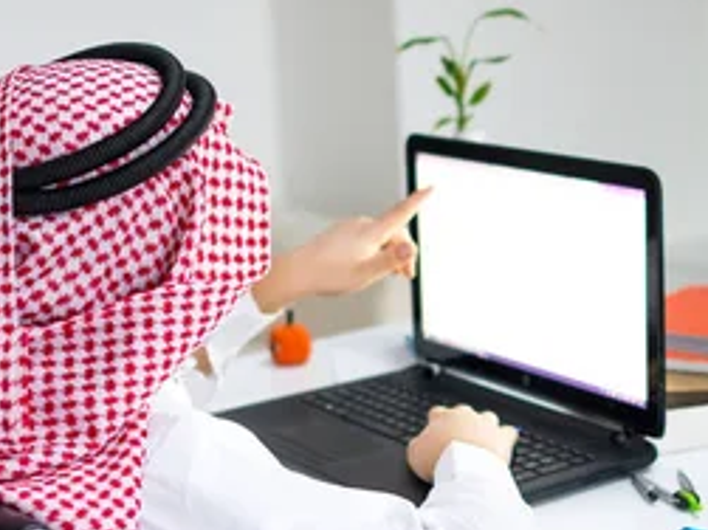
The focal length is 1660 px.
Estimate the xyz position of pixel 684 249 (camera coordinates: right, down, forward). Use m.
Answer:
(0.81, -0.04, 4.05)

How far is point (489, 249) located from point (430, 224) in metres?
0.14

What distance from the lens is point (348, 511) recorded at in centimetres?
134

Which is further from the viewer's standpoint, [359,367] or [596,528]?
[359,367]

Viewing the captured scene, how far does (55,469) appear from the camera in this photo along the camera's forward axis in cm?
120

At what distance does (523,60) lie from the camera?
3.82 m

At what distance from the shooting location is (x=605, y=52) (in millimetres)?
3960

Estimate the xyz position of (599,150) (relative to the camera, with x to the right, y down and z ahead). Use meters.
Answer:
(0.59, -0.28, 3.99)

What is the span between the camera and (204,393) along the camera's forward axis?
1978 mm

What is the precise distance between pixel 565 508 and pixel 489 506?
0.25 m

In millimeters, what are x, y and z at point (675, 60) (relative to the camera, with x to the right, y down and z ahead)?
(799, -510, 4096)

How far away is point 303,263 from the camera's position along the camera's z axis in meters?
1.80

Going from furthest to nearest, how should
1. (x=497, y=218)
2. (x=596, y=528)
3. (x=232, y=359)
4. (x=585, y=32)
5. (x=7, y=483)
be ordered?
1. (x=585, y=32)
2. (x=232, y=359)
3. (x=497, y=218)
4. (x=596, y=528)
5. (x=7, y=483)

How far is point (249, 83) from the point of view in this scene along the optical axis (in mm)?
4031

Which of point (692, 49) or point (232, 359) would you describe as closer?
point (232, 359)

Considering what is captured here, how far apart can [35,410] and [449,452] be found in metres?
0.42

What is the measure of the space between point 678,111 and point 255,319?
2.39 m

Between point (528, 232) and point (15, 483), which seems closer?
point (15, 483)

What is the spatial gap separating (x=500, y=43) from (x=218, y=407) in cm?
197

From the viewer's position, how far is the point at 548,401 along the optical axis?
185cm

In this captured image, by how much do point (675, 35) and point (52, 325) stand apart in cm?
310

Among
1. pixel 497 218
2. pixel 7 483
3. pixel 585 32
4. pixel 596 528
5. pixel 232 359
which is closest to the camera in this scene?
pixel 7 483

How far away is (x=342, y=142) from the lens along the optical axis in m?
3.89
